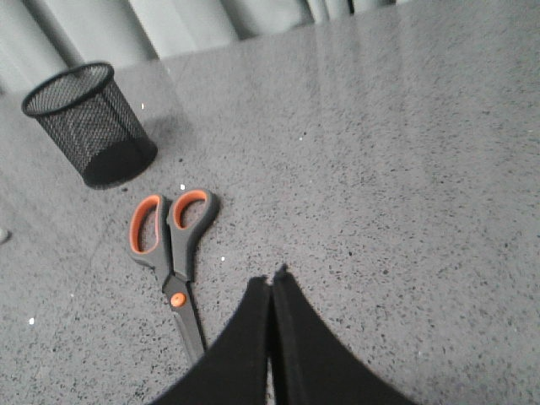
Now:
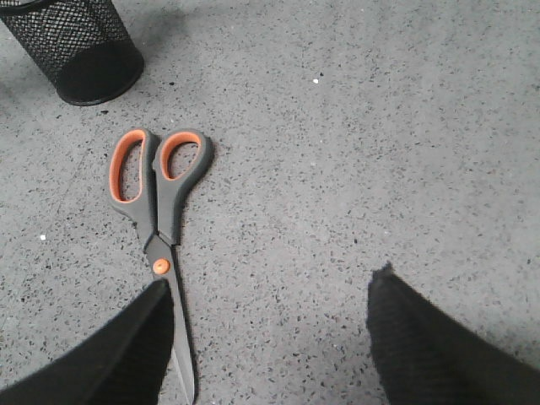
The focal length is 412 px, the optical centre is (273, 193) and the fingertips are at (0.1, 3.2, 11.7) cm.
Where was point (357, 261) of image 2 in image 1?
[353, 269]
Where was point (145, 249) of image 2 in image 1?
[163, 288]
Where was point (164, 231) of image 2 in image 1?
[179, 270]
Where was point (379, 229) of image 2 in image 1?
[369, 240]
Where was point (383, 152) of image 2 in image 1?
[364, 181]
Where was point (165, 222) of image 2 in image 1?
[180, 263]
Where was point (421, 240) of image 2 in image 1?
[408, 244]
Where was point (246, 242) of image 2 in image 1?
[253, 270]
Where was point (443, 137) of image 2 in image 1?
[414, 161]
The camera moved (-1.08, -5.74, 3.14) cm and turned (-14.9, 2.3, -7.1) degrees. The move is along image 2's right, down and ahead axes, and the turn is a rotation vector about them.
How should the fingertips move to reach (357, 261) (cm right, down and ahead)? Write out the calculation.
Match in image 1: (353, 269)
Lens distortion: small
Corrected for the turn = (353, 269) rotated by (14.9, -2.3, 7.1) degrees = (332, 169)
Disparity in y = 169 − 261 = -92 px
Pixels from centre = 169 − 193 = -24 px
Depth = (focal length × move down − pixels from centre × move ahead) ÷ disparity = (412 × (-5.74) − (-24) × 3.14) ÷ (-92) = (-2364.88 − (-75.36)) ÷ (-92) = -2289.52 ÷ (-92) = 24.9 cm
Right of the camera = (x − centre x) × depth ÷ focal length = (357 − 273) × 24.9 ÷ 412 = 5.1 cm
Down from the camera = (y − centre y) × depth ÷ focal length = (261 − 193) × 24.9 ÷ 412 = 4.1 cm
From the fingertips = (right, down, depth) − fingertips = (5.1, 4.1, 24.9) − (0.1, 3.2, 11.7) = (5.0, 0.9, 13.2) cm
If I closed now, would that point be between the fingertips? no
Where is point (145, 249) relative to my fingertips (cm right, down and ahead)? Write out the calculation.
Match in image 1: (163, 288)
Lens distortion: small
Corrected for the turn = (163, 288) rotated by (14.9, -2.3, 7.1) degrees = (143, 165)
Disparity in y = 165 − 249 = -84 px
Pixels from centre = 165 − 193 = -28 px
Depth = (focal length × move down − pixels from centre × move ahead) ÷ disparity = (412 × (-5.74) − (-28) × 3.14) ÷ (-84) = (-2364.88 − (-87.92)) ÷ (-84) = -2276.96 ÷ (-84) = 27.1 cm
Right of the camera = (x − centre x) × depth ÷ focal length = (145 − 273) × 27.1 ÷ 412 = -8.4 cm
Down from the camera = (y − centre y) × depth ÷ focal length = (249 − 193) × 27.1 ÷ 412 = 3.7 cm
From the fingertips = (right, down, depth) − fingertips = (-8.4, 3.7, 27.1) − (0.1, 3.2, 11.7) = (-8.5, 0.5, 15.4) cm
If I closed now, would that point be between the fingertips? no
